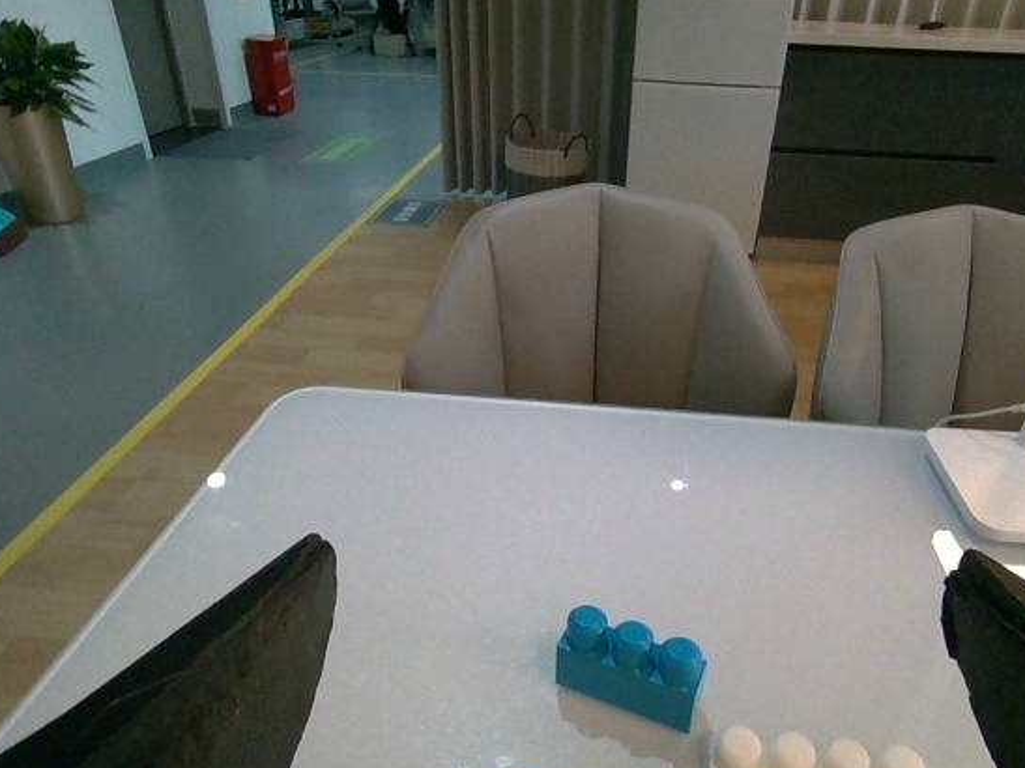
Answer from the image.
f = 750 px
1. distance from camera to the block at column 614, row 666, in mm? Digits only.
474
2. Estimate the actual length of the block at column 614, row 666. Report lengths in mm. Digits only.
91
